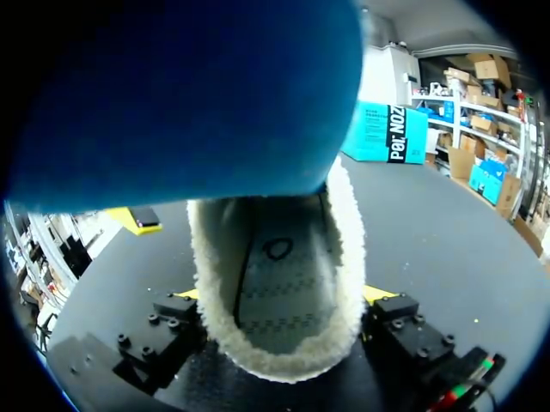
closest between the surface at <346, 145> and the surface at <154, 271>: The surface at <154, 271>
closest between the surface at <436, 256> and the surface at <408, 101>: The surface at <436, 256>
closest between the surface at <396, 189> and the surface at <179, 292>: The surface at <179, 292>
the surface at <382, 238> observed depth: 15.1 cm
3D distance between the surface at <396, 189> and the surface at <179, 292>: 30.5 cm
